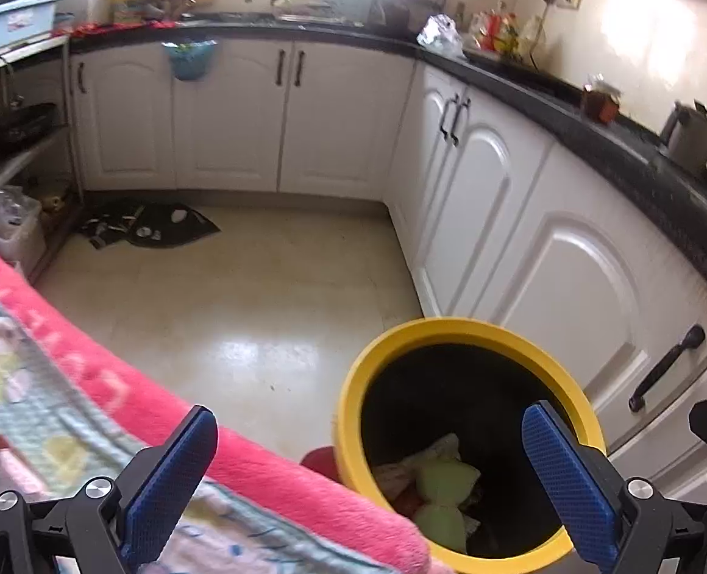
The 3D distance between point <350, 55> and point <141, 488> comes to 129.7 centimetres.
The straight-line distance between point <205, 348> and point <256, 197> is 70.0 centimetres.
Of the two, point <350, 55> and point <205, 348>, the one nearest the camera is point <205, 348>.
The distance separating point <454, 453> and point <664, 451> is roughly 27.4 centimetres.
